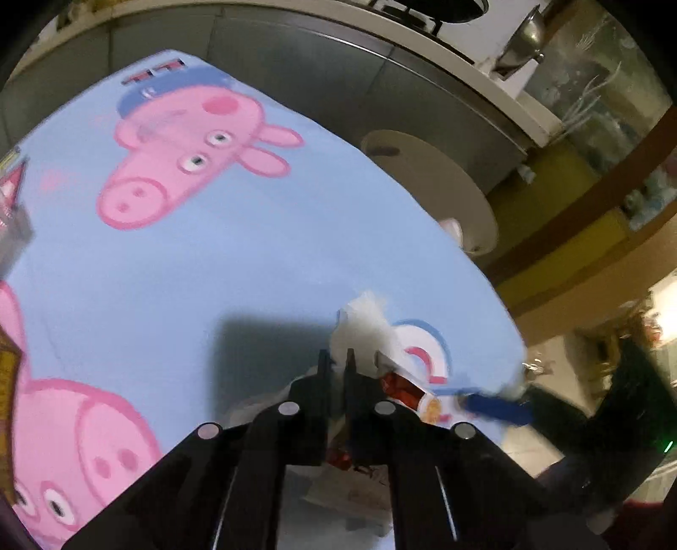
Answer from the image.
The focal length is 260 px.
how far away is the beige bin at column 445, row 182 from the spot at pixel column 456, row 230 approx 0.088 m
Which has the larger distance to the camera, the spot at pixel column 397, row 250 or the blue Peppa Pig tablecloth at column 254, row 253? Looks like the spot at pixel column 397, row 250.
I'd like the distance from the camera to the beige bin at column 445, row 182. It's roughly 0.363 m from the lens.
